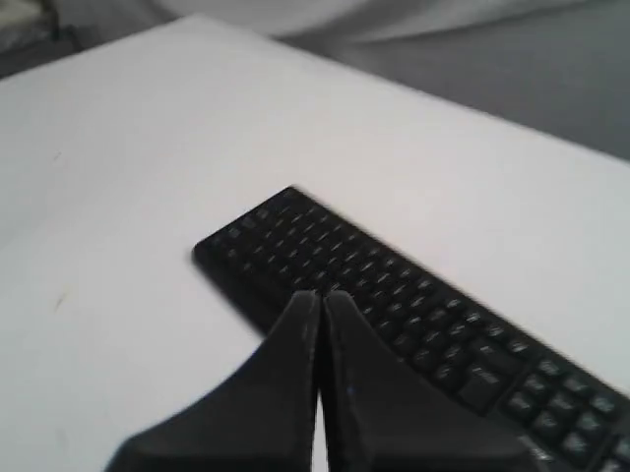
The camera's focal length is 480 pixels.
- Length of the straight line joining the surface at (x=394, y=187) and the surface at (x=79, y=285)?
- 34.4 cm
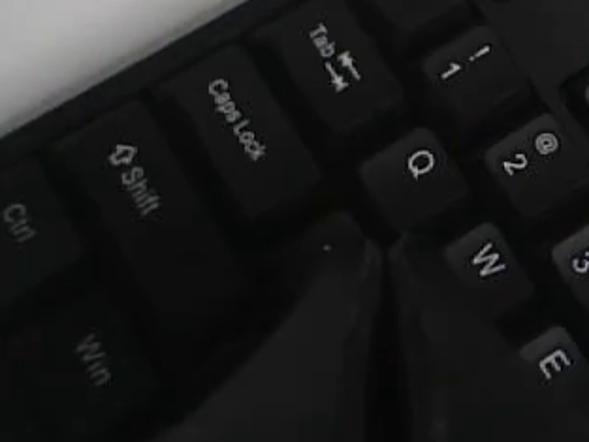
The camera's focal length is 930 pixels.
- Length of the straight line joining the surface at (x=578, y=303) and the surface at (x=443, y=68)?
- 4.4 cm
